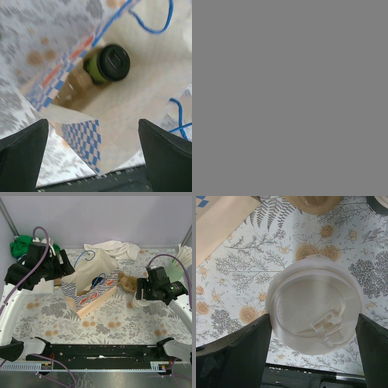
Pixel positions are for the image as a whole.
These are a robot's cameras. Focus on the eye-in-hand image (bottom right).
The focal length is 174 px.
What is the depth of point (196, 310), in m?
0.373
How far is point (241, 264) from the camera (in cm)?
33.3
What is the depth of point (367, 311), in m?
0.325
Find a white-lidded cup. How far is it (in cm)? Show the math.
Position in the image: (315, 304)
Edge pixels: (272, 327), (359, 284)
Apparent size = √((359 − 272)² + (327 − 284)²) = 97 px
Physical size ≈ 7.9 cm
Distance = focal length × physical size / apparent size = 174 × 7.9 / 97 = 14.2 cm
